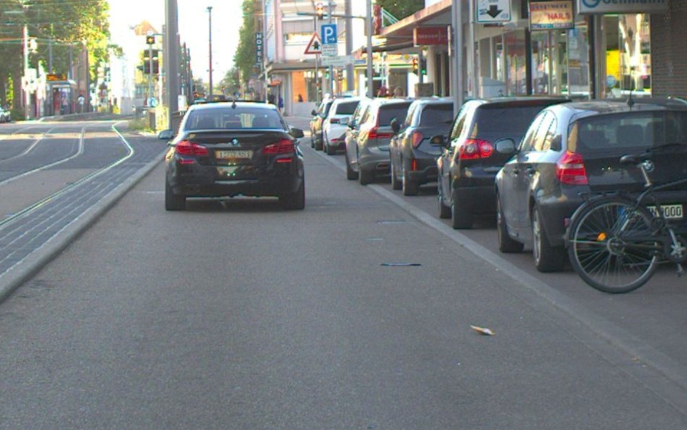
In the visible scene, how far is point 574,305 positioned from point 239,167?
46.4 ft

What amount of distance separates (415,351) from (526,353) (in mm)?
682

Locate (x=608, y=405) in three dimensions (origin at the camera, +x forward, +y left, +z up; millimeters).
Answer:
(12702, -1337, -956)

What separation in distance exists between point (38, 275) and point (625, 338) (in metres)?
6.55

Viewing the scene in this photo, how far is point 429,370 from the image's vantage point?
14.3 metres

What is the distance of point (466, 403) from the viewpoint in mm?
12635

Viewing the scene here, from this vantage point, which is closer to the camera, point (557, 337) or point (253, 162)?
point (557, 337)

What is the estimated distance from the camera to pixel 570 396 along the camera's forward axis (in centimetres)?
1298

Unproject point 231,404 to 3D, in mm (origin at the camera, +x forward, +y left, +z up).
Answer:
(12657, 569, -955)

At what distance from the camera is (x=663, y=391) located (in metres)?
13.3

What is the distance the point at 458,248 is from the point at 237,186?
7.00m

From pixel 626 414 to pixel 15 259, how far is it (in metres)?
11.7

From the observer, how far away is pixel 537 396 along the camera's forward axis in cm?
1305

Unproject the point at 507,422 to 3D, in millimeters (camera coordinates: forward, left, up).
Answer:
(12035, -787, -984)

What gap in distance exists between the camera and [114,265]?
23287mm

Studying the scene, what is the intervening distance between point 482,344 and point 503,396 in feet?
8.83

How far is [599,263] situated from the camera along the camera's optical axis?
18.7m

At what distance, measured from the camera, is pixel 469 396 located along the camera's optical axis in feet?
42.9

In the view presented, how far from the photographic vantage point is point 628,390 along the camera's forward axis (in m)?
13.4
